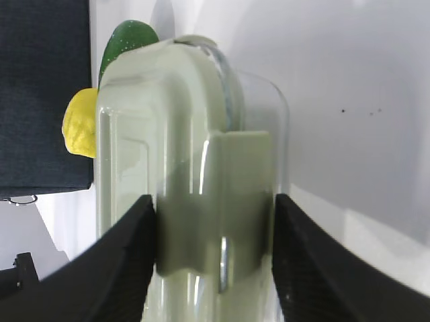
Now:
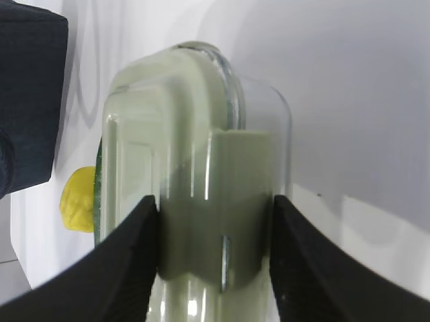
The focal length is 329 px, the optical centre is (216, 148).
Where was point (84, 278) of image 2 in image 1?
on the gripper
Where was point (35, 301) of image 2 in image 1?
on the gripper
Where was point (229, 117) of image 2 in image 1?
moved
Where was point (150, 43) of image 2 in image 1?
out of view
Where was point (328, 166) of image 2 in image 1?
[337, 76]
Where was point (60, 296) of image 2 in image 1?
on the gripper
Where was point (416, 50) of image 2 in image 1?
out of view
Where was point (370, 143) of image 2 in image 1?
[391, 45]
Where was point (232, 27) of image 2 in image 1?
out of view
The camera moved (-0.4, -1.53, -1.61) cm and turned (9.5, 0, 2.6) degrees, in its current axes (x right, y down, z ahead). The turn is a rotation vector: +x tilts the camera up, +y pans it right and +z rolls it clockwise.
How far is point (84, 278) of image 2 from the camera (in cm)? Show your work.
Match in image 1: it moves with the camera, so can't triangulate
Depth by eye ≈ 7.2 cm
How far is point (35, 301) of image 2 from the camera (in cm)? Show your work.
Match in image 1: it moves with the camera, so can't triangulate
Depth by eye ≈ 6.2 cm
